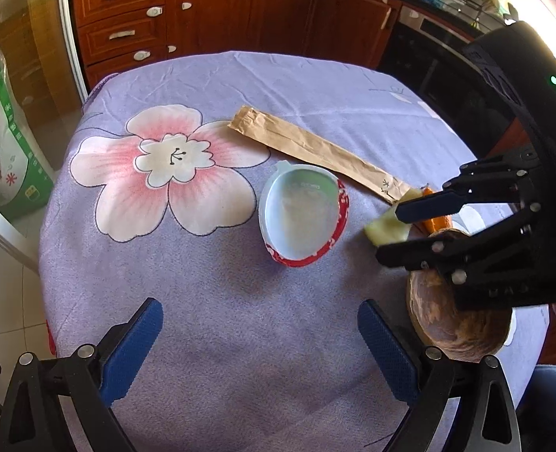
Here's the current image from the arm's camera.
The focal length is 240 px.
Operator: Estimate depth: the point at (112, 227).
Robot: 5.5 in.
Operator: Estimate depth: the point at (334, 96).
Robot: 11.6 in.
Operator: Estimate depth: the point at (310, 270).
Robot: 6.0 in.
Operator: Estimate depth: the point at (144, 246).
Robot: 5.4 in.
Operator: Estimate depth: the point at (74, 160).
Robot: 5.6 in.
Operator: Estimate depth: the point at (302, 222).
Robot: 5.8 in.
